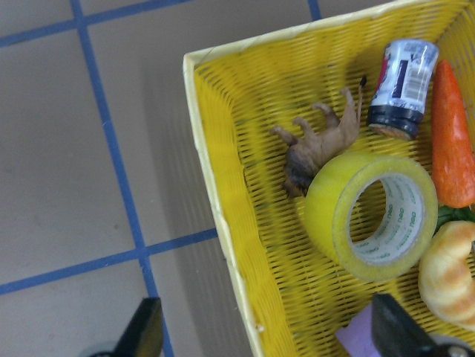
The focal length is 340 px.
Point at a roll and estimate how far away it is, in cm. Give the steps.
Location: (378, 258)
Opposite edges: (304, 208), (435, 226)
Size in pixels = √((435 - 304)² + (226 - 208)²) = 132 px
Real size ≈ 12.0 cm
Depth = focal length · real size / size in pixels = 340 · 12.0 / 132 = 30.9 cm
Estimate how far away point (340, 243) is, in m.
0.289
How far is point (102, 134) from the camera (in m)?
0.351
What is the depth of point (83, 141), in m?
0.350
